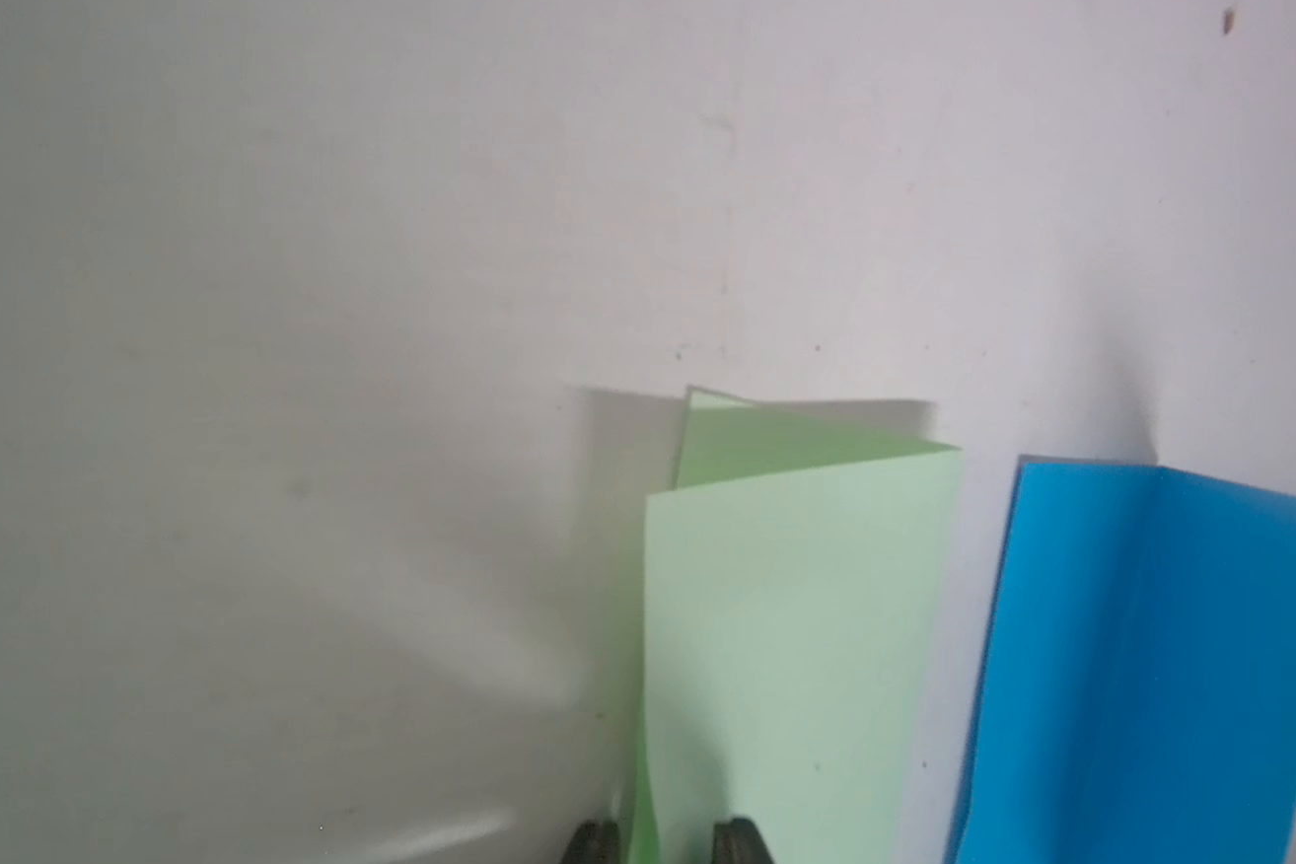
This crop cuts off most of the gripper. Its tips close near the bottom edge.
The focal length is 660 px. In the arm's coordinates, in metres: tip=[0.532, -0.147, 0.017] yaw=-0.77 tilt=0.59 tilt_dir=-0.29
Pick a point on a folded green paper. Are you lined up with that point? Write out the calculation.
Folded green paper: pixel (802, 628)
Spot straight below the gripper: (671, 848)
Gap right in the picture: about 0.024 m
Gap up in the picture: about 0.025 m
Picture right, in the arm's axes = (cos(yaw), sin(yaw)) = (cos(-0.77), sin(-0.77)) = (0.718, -0.696)
Picture up, in the arm's axes = (-sin(yaw), cos(yaw)) = (0.696, 0.718)
Move = gap right * picture right + gap up * picture up = 0.024 * (0.718, -0.696) + 0.025 * (0.696, 0.718) = (0.035, 0.001) m
Target = tip + move = (0.532, -0.147) + (0.035, 0.001) = (0.567, -0.146) m
Length of the move = sqrt(0.035^2 + 0.001^2) = 0.035 m
Lined up (within 0.02 m)? 0.035 >= 0.02, so no
